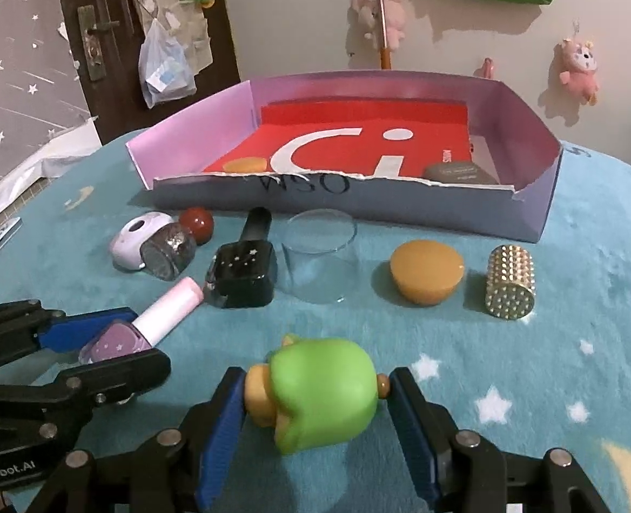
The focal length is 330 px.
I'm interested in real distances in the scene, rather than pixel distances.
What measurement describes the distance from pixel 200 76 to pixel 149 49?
337 mm

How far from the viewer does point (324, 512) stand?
0.289ft

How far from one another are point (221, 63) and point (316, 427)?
1.495 meters

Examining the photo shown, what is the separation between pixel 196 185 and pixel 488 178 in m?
0.206

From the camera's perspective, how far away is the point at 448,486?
0.190ft

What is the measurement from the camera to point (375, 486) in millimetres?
93

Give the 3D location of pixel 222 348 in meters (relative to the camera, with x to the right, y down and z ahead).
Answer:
(-0.045, 0.044, 0.150)

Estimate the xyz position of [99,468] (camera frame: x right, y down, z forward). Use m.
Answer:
(-0.056, 0.052, 0.058)

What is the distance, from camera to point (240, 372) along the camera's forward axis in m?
0.108

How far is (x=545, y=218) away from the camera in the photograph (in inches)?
6.56

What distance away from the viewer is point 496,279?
137mm

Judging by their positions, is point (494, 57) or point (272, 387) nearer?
point (272, 387)

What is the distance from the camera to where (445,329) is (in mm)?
142

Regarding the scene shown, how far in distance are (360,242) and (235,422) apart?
0.436 ft

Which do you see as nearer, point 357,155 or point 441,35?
point 357,155

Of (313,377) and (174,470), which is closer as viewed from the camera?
(174,470)

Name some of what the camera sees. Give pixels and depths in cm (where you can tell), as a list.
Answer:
- orange puck (427,270): 15.1 cm
- purple bottle (122,340): 13.7 cm
- orange disc (243,166)
- studded cylinder (511,281): 13.0 cm
- grey case (460,173): 21.2 cm
- clear cup (319,254)

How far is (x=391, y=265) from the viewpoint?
15.9cm
